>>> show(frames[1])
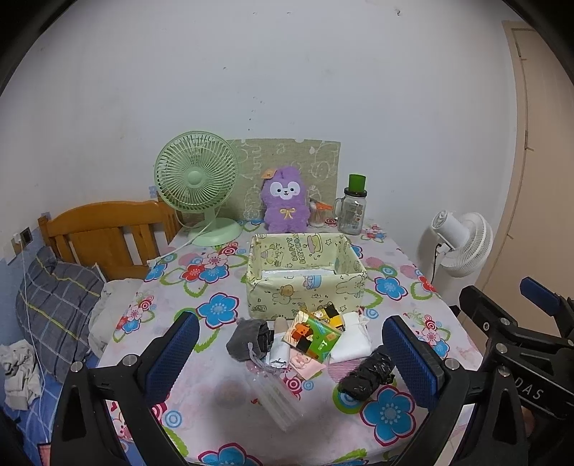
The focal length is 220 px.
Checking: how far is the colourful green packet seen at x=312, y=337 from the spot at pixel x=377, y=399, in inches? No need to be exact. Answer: around 5 in
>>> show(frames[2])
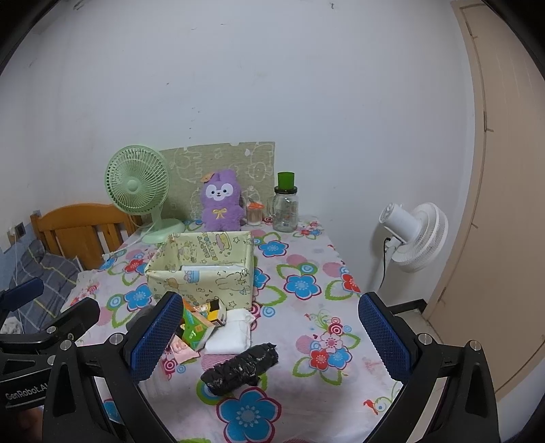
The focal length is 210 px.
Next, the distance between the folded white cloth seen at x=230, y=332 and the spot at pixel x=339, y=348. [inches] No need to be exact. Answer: around 7 in
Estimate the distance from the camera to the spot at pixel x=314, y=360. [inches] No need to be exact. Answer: around 11 in
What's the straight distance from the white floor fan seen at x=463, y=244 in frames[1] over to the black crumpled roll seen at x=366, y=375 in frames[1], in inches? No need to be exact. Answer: around 29 in
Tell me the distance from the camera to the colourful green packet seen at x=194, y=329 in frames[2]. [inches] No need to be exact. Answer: around 11 in
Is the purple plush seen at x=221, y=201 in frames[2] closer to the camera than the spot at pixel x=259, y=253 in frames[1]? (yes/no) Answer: no
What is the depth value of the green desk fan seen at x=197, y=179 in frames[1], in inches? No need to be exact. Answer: around 19 in
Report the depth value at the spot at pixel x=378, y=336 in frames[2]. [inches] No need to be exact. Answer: around 3 in
